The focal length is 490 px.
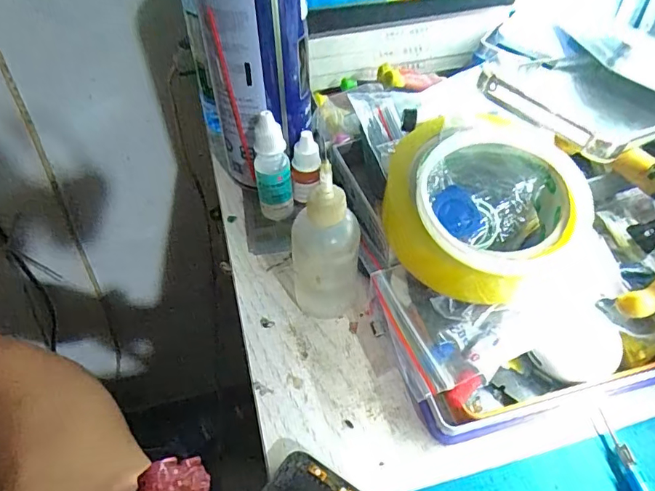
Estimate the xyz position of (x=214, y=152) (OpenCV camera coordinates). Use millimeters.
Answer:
(-95, -78, 412)

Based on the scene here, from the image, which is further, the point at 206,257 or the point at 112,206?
the point at 206,257

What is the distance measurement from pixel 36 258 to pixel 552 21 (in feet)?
2.116

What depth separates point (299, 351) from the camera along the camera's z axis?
27.5 cm

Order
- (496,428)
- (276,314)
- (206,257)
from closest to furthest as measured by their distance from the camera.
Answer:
1. (496,428)
2. (276,314)
3. (206,257)

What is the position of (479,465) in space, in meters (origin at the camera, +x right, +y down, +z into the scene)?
(0.072, 0.105, 0.234)

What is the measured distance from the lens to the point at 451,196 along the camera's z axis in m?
0.264

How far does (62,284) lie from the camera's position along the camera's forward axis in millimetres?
699

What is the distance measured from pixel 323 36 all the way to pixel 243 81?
130 mm

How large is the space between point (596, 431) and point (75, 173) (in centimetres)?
56.9

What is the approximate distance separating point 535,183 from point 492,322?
78 millimetres

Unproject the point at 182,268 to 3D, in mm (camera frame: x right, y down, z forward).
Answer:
(-221, 35, 747)

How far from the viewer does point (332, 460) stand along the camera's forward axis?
0.235m

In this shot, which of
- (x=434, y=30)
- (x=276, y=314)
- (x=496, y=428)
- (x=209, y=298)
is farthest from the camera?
(x=209, y=298)

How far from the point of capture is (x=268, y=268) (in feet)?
1.042

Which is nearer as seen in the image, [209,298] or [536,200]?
[536,200]

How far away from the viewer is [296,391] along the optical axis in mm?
260

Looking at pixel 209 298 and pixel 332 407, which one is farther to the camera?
pixel 209 298

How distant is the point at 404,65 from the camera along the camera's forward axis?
42.4 centimetres

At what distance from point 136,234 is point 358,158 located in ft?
1.418

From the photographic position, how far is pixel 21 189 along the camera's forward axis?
561 mm

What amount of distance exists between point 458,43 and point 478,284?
27.0 centimetres

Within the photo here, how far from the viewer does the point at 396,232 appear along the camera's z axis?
263 mm
